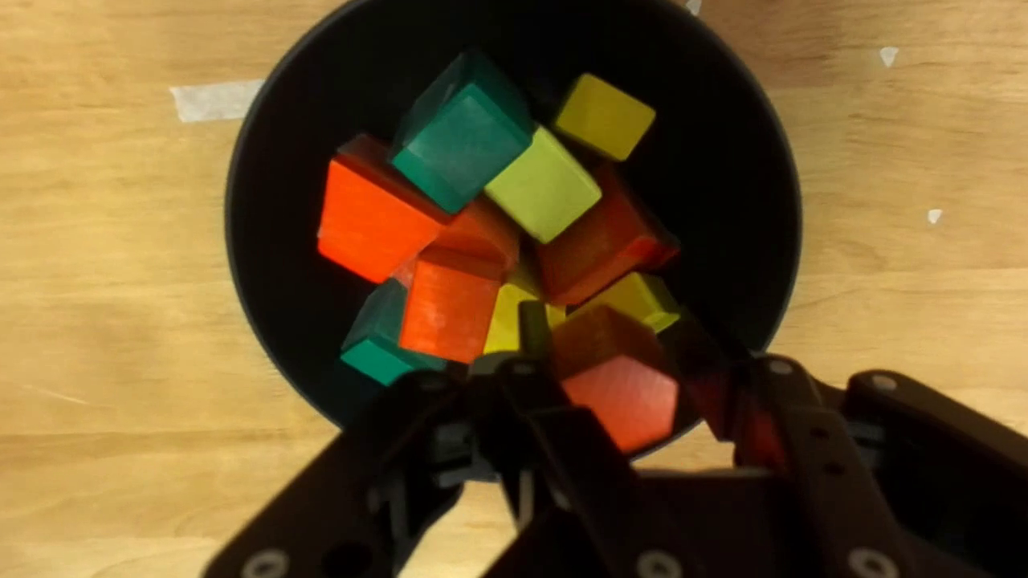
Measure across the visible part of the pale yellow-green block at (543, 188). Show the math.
True span ≈ 2.9 cm
Edges: (513, 219), (573, 159)
Span in the image = √((573 - 513)² + (219 - 159)²) = 85 px
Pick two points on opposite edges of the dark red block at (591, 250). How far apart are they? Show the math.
True span ≈ 4.5 cm
Edges: (543, 292), (641, 208)
Span in the image = √((641 - 543)² + (292 - 208)²) = 129 px
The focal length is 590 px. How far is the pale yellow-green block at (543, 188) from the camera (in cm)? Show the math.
Distance from the camera = focal length · true span / span in the image = 590 · 2.9 / 85 = 20.1 cm
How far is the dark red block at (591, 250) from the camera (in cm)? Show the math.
Distance from the camera = focal length · true span / span in the image = 590 · 4.5 / 129 = 20.6 cm
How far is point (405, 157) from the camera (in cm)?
17.9
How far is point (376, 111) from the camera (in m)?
0.203
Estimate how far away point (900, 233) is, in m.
0.240
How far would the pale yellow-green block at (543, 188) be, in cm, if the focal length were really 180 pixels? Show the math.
Distance from the camera = focal length · true span / span in the image = 180 · 2.9 / 85 = 6.1 cm
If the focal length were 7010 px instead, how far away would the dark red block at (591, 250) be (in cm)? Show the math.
Distance from the camera = focal length · true span / span in the image = 7010 · 4.5 / 129 = 244.5 cm
